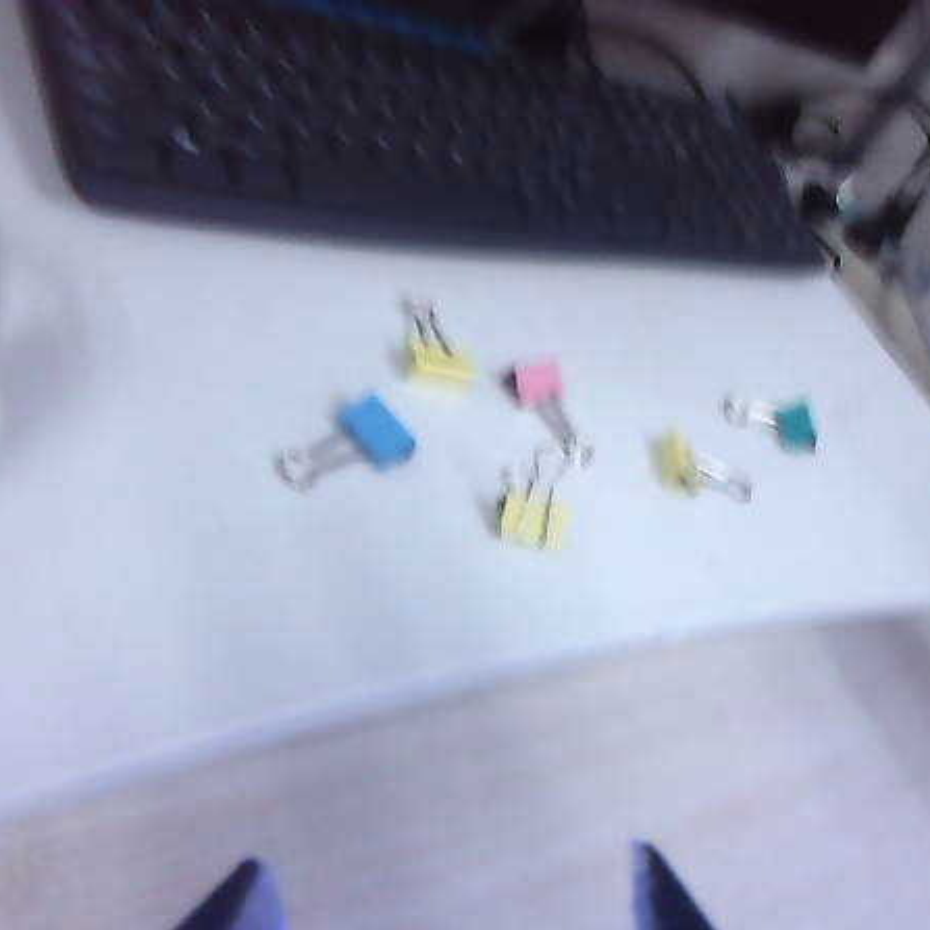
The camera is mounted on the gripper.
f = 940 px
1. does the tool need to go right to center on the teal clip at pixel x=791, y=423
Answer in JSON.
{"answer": true}
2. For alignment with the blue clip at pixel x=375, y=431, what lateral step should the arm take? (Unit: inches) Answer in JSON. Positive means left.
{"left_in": 2.0}
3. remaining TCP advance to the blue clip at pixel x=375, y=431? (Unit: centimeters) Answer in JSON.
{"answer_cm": 23.0}
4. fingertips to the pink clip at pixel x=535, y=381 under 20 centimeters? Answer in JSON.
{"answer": false}
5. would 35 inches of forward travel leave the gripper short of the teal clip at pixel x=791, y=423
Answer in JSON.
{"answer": false}
